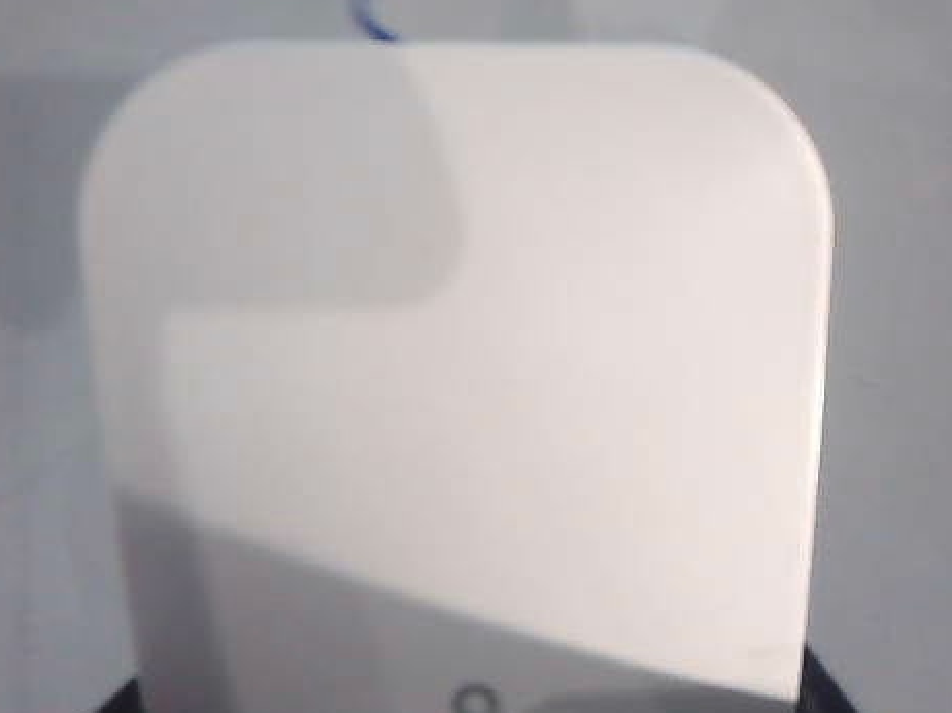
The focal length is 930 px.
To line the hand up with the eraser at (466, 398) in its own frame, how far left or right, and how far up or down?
Move the gripper 0.1 in to the left and 1.2 in up.

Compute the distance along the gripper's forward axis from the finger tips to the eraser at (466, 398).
0.3 in in the pointing direction.

